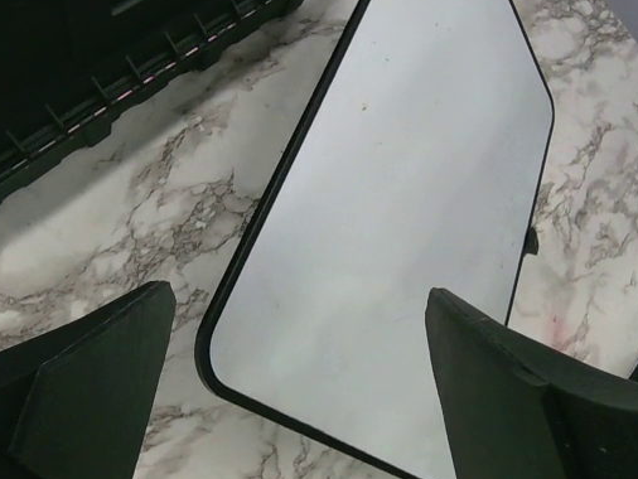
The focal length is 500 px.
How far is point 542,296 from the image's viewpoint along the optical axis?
514mm

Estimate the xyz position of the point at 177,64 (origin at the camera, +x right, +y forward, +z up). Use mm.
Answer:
(-92, 318, 113)

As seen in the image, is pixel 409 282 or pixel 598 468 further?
pixel 409 282

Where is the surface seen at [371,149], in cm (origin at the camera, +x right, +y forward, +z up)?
(3.1, 29.8, 5.4)

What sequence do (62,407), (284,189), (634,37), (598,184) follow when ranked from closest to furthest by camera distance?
(62,407) < (284,189) < (598,184) < (634,37)

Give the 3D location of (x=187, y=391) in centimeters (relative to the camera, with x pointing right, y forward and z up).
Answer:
(-10.0, 37.2, -11.5)

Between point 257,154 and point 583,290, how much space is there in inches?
14.90

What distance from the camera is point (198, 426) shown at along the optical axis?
36.9 cm

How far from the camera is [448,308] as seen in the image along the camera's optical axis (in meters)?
0.130

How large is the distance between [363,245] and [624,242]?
0.437 meters

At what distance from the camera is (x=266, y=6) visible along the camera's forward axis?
357mm

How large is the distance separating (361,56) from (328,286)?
0.137 meters

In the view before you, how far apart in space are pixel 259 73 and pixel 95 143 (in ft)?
0.531

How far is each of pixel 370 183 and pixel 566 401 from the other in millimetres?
235

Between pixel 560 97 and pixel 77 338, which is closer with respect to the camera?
pixel 77 338

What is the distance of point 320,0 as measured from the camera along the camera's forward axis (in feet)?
1.661

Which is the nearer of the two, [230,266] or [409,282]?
[230,266]

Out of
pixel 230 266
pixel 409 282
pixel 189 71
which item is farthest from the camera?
pixel 189 71

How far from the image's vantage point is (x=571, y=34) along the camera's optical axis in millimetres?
635

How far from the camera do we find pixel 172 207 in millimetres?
401

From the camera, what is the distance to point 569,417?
68 mm

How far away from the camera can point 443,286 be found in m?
0.364

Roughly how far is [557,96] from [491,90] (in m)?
0.230
